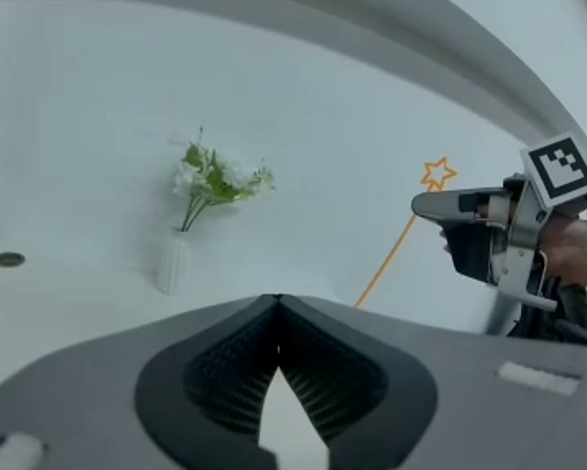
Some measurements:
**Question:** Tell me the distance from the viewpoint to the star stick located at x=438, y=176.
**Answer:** About 63.6 centimeters

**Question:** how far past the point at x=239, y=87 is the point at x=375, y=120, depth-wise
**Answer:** About 10.8 centimeters

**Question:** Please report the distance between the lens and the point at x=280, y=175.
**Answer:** About 50.2 centimeters

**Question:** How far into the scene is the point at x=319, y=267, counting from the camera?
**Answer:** About 60.3 centimeters

